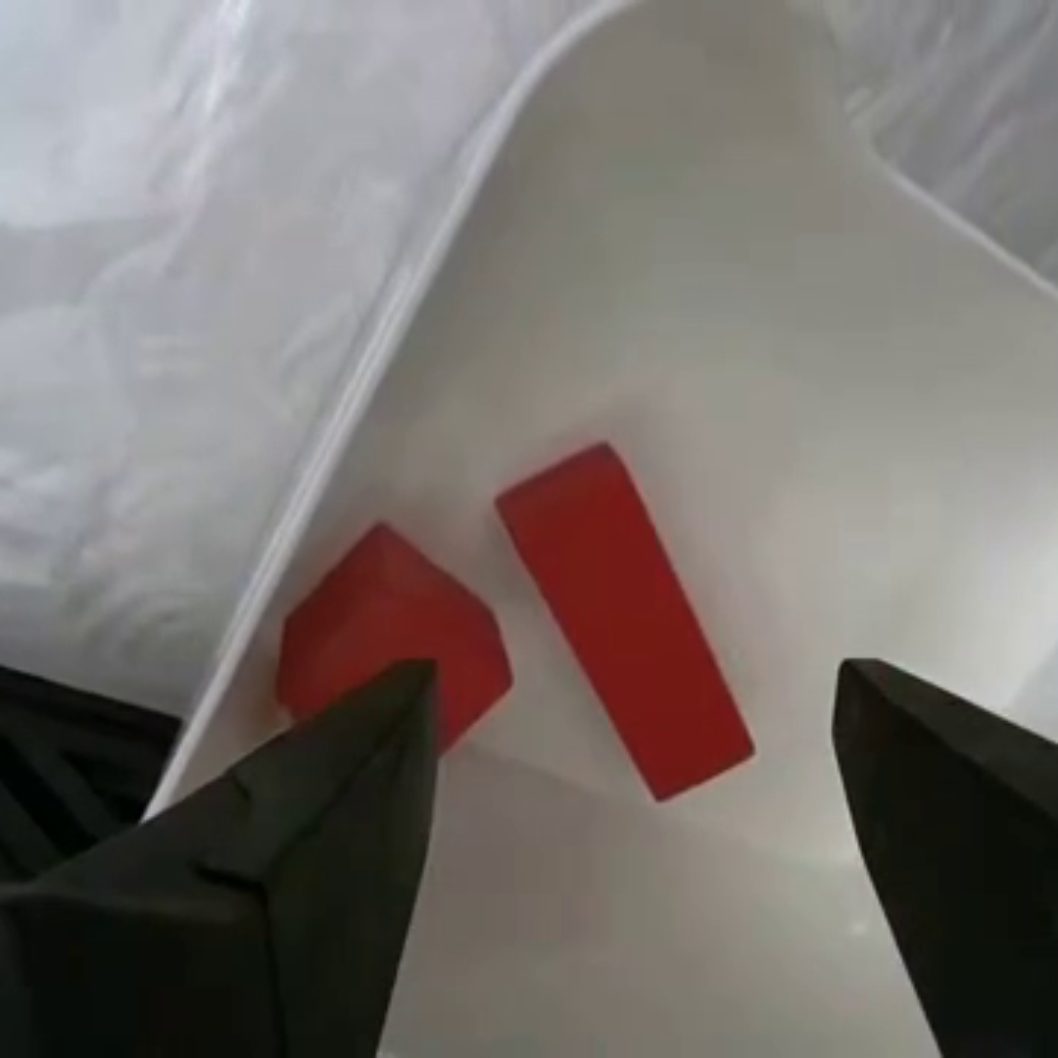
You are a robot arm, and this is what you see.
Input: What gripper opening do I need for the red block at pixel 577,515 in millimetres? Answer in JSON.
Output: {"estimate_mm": 25}
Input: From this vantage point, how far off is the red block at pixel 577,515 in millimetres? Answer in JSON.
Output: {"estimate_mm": 187}
